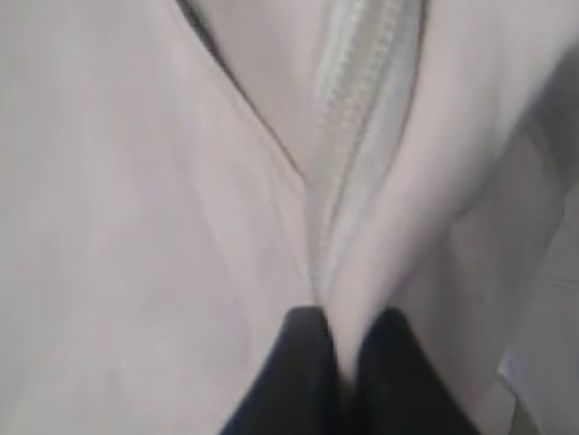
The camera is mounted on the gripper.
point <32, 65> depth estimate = 0.320 metres
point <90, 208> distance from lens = 0.301 metres
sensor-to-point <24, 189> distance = 0.302 metres
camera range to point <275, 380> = 0.097 metres
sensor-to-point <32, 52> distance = 0.322 metres
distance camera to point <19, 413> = 0.272 metres
